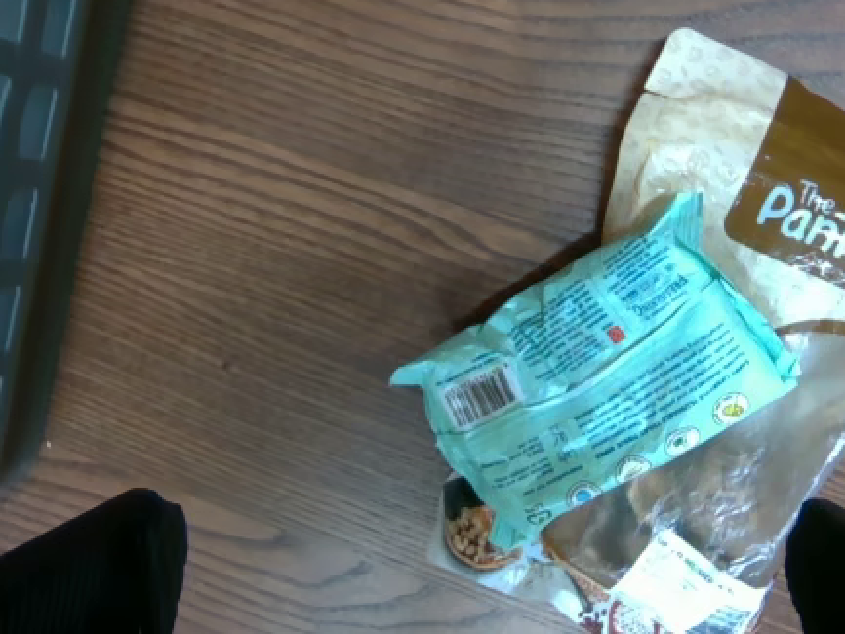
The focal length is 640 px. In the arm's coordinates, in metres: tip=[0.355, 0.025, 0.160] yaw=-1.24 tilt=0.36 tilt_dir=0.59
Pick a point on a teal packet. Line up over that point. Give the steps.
Teal packet: pixel (625, 357)
Going straight down, the gripper lands at: (511, 357)
Gap right in the picture: about 0.039 m
Gap up in the picture: about 0.002 m
Picture right, in the arm's axes = (cos(yaw), sin(yaw)) = (cos(-1.24), sin(-1.24)) = (0.325, -0.946)
Picture up, in the arm's axes = (-sin(yaw), cos(yaw)) = (0.946, 0.325)
Move = gap right * picture right + gap up * picture up = 0.039 * (0.325, -0.946) + 0.002 * (0.946, 0.325) = (0.015, -0.036) m
Goal = tip + move = (0.355, 0.025) + (0.015, -0.036) = (0.370, -0.011) m
Distance to move = sqrt(0.015^2 + (-0.036)^2) = 0.039 m
Lined up before the move (within 0.02 m)? 0.039 >= 0.02, so no
